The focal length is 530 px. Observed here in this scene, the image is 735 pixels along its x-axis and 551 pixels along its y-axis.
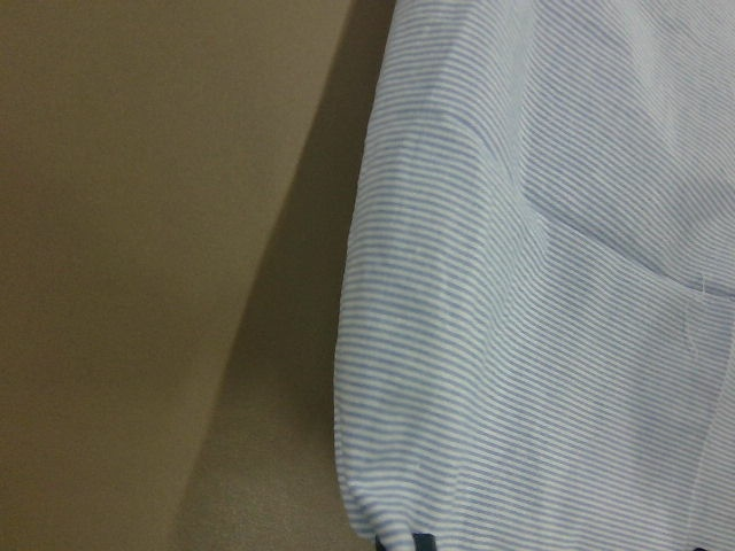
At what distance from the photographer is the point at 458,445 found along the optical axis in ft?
0.540

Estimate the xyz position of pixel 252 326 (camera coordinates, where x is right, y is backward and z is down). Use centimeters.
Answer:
(-3.8, -17.7, 1.6)

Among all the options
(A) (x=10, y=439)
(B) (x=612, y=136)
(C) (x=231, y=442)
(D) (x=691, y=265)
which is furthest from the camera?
(D) (x=691, y=265)

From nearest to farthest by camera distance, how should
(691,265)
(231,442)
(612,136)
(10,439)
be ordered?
(10,439) → (231,442) → (612,136) → (691,265)

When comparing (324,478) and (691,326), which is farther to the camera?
(691,326)

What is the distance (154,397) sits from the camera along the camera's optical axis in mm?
164

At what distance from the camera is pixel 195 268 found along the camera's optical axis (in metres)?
0.171

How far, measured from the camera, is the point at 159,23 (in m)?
0.168

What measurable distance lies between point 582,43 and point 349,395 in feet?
0.572

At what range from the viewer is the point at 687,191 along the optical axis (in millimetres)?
245

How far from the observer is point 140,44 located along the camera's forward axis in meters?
0.166

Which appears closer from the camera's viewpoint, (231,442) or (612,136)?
(231,442)

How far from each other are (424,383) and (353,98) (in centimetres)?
10.5

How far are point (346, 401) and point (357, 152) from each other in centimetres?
9.0

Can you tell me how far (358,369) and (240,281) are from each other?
51 millimetres

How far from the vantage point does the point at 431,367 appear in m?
0.158

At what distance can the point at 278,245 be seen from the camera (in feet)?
0.597

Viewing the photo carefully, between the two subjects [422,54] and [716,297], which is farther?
[716,297]

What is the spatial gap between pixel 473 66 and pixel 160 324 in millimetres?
131

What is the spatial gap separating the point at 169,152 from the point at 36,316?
0.062 metres

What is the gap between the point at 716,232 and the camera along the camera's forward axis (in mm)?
254

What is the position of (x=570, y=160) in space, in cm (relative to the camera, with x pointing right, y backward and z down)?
(8.2, -21.7, -4.8)

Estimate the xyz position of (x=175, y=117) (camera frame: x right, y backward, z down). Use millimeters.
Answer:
(-61, -170, -51)
